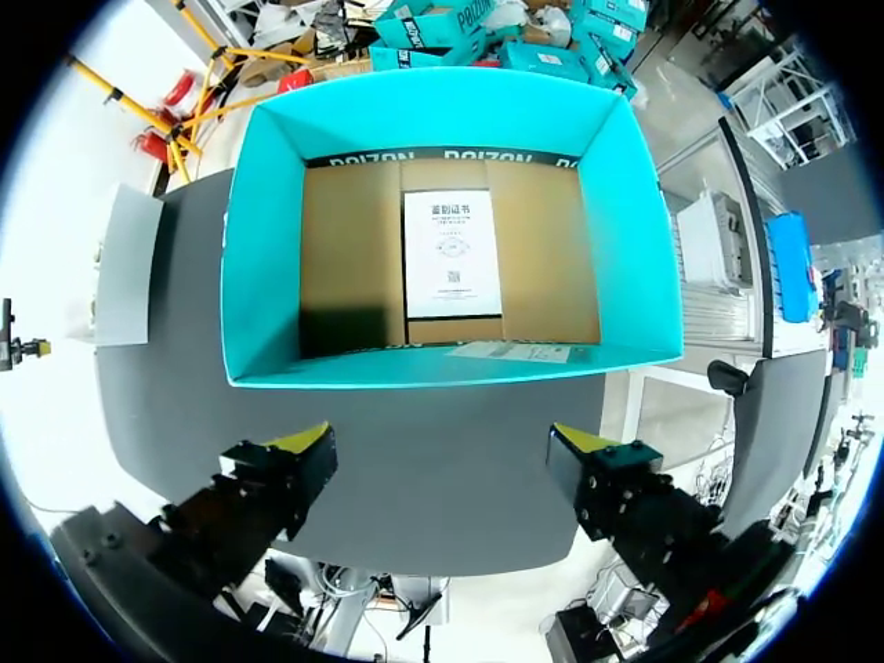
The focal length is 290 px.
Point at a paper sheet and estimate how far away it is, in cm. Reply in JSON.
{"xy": [450, 250], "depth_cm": 34.4}
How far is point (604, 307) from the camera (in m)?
0.329
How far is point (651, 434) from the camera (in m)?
1.081
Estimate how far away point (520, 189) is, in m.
0.342
